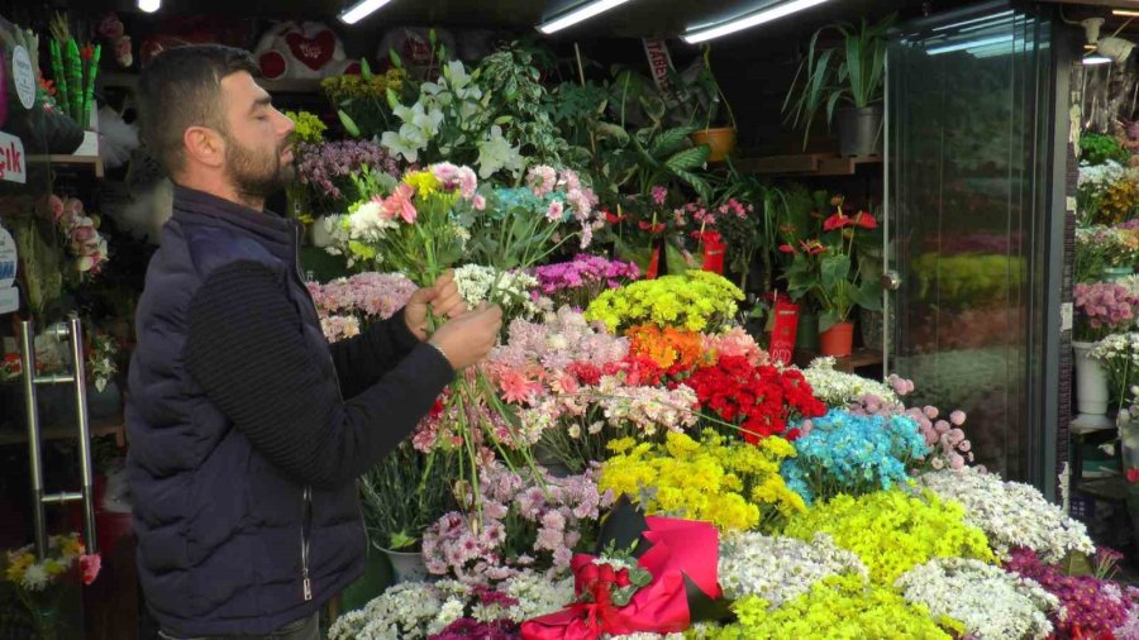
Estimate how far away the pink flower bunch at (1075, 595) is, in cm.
226.6
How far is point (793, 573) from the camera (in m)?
2.109
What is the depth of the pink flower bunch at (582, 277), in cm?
343.8
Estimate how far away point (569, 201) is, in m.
2.594
